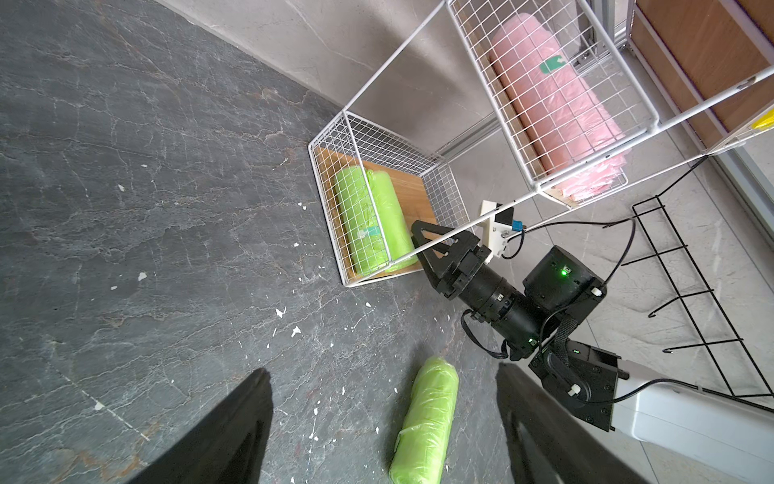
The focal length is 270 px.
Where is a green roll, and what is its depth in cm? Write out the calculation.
Pixel: (423, 437)
Opposite edges: (405, 418), (450, 428)
Apparent size = √((450 - 405)² + (428 - 418)²) = 46 px
True size ≈ 5.3 cm
Distance = focal length × true size / apparent size = 270 × 5.3 / 46 = 31.1 cm
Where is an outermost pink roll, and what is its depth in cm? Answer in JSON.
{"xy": [568, 123], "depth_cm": 20.6}
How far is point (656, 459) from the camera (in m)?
0.485
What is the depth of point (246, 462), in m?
0.080
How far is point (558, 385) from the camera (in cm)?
28.5
